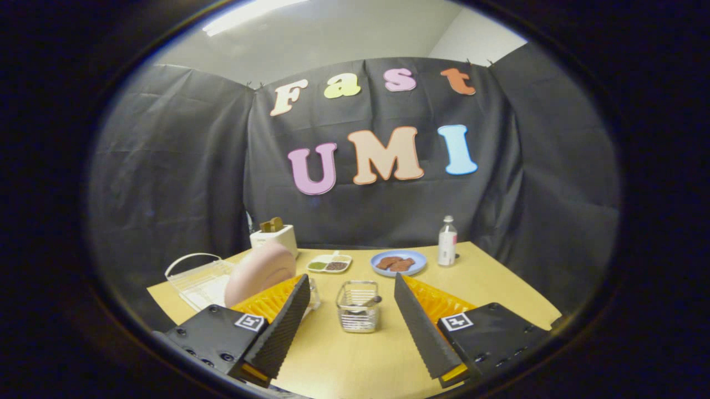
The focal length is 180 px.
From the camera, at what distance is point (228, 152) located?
908mm

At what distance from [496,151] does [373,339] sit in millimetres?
996

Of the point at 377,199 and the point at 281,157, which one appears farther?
the point at 281,157

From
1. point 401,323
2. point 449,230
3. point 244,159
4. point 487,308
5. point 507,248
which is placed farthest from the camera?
point 244,159

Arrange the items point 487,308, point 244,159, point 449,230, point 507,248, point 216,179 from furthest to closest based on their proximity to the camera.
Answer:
point 244,159
point 216,179
point 507,248
point 449,230
point 487,308

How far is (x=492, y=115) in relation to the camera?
66.9 cm

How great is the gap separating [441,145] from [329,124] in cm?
63.7

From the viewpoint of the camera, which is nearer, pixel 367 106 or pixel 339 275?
pixel 339 275

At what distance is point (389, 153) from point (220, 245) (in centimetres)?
114.5

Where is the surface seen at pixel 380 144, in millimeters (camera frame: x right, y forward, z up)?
(101, 883, 364)

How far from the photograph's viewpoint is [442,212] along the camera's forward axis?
82.7cm

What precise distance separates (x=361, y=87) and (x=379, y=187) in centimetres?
72.8

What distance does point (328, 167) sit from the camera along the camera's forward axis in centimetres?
95.9

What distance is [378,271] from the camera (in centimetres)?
55.0

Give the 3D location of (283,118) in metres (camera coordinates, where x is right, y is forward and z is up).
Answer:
(-0.519, 1.013, 0.680)

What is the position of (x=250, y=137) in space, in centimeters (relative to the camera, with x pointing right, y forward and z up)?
(-77.7, 102.0, 56.1)

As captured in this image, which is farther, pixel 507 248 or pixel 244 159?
pixel 244 159

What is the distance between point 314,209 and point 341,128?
0.547 metres

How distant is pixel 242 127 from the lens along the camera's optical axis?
980 millimetres

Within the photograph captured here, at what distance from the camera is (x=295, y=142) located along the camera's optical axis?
1000 mm

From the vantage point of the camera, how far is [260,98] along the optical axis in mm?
1009

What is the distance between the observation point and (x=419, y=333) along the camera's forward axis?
7.2 centimetres

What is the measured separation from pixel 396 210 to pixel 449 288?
0.557 m
